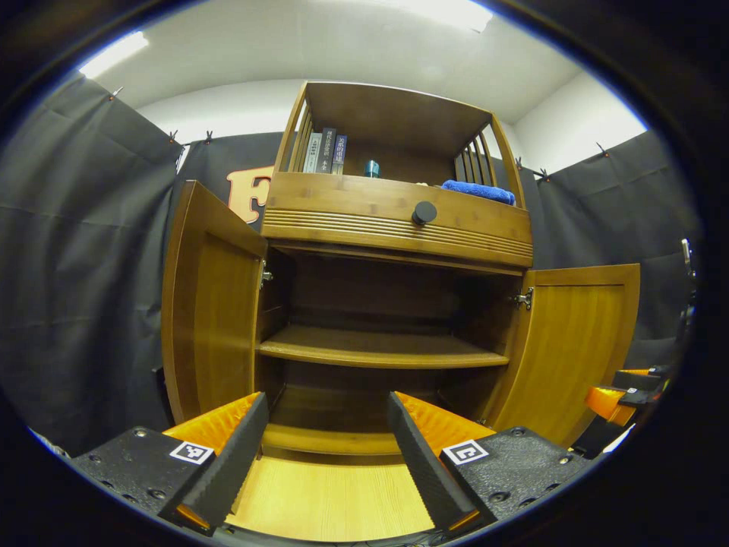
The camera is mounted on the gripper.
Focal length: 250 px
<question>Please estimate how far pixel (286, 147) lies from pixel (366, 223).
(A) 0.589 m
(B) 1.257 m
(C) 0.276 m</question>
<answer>C</answer>
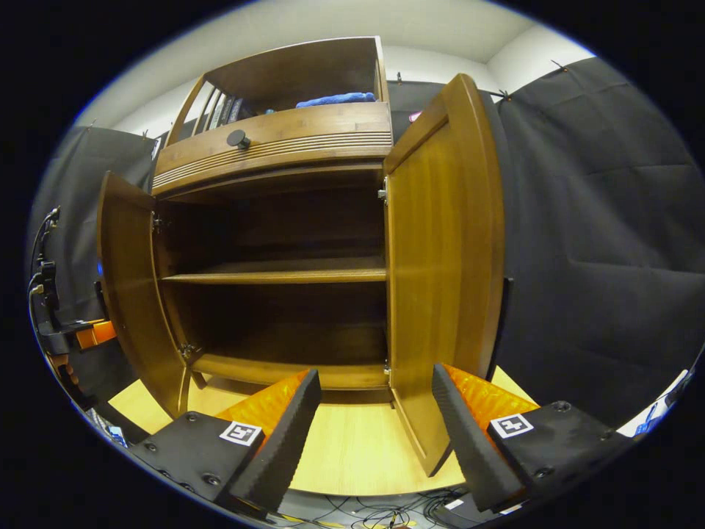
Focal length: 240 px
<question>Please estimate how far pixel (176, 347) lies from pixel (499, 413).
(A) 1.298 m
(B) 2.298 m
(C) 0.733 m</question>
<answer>C</answer>
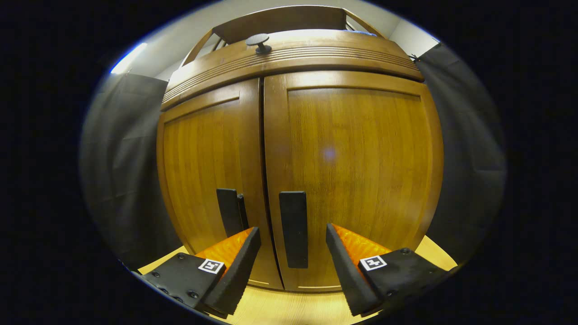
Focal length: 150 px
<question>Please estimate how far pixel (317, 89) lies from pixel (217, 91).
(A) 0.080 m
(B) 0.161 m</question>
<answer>B</answer>
